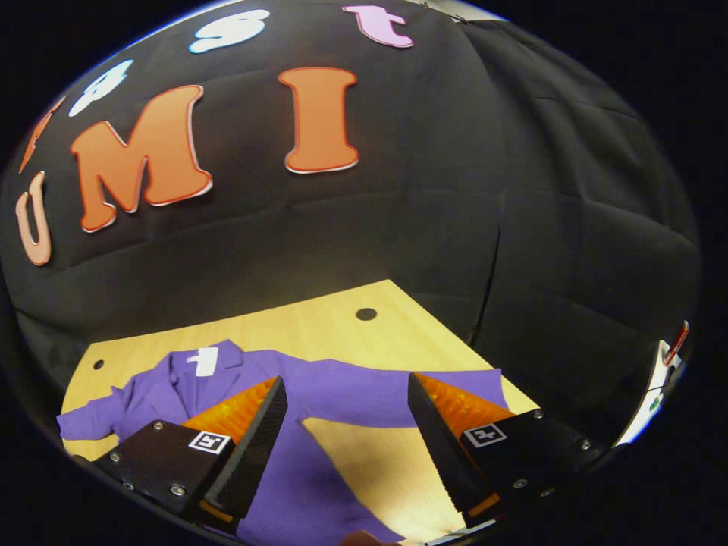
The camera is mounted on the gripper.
[request] Find the depth of the purple shirt @ (314, 394). [cm] Just the number.
[reply] 36.6
[request] The white tag @ (204, 361) closer than 90 cm to the lens? (Y/N)
[reply] Y
[request] Determine whether the spot at (180, 418) or the spot at (531, 228) is closer to the camera.
[reply] spot at (180, 418)
[request] Is the wooden table @ (337, 326) nearer to the camera than the spot at (342, 158), or the other way round?
[reply] spot at (342, 158)
